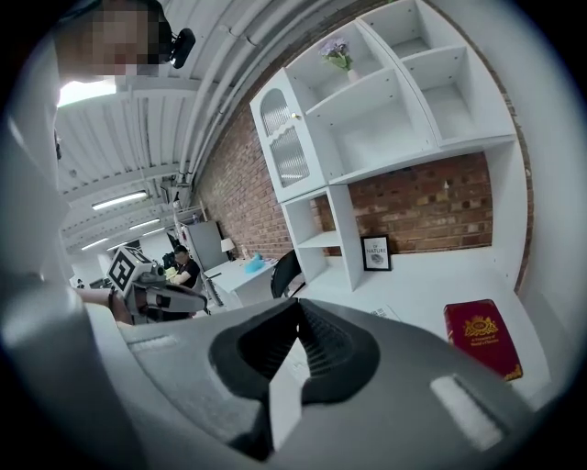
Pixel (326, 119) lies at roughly 0.5m from the camera.
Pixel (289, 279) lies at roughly 0.8m from the camera.
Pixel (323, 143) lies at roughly 0.6m from the camera.
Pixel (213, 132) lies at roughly 1.5m from the camera.
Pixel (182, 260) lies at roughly 1.7m from the camera.
